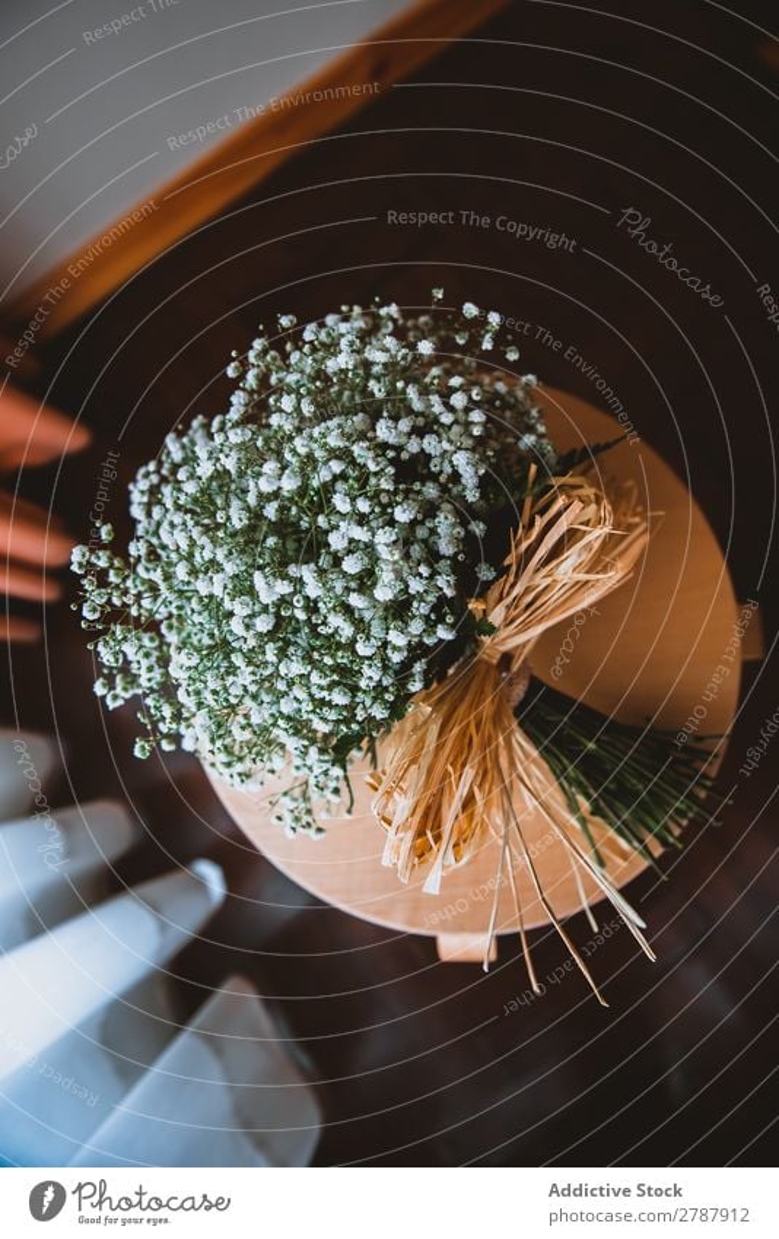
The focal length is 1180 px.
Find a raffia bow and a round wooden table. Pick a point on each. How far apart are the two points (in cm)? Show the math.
Raffia bow: pixel (482, 728), depth ≈ 67.6 cm
Round wooden table: pixel (595, 669), depth ≈ 78.5 cm
Offset in the image plane ≈ 9.0 cm
Depth offset = 78.5 - 67.6 = 10.9 cm
Total distance = sqrt(offset in the image plane^2 + depth offset^2) = sqrt(9.0^2 + 10.9^2) = 14.1 cm
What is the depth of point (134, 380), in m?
0.93
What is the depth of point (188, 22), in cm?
81.1
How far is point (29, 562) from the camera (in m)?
0.89
